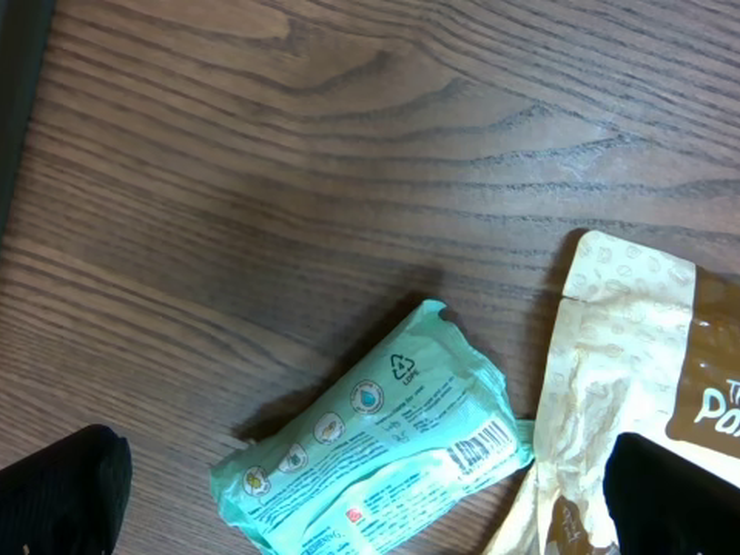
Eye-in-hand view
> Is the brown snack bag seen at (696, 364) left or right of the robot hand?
right
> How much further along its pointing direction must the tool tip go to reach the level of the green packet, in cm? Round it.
8
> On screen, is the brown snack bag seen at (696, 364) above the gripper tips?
Yes.
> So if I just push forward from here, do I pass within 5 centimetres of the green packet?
No.
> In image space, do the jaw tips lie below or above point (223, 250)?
Below.
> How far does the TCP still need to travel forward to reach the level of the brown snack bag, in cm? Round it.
7
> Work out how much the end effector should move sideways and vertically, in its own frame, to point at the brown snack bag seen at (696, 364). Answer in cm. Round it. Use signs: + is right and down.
12, 3
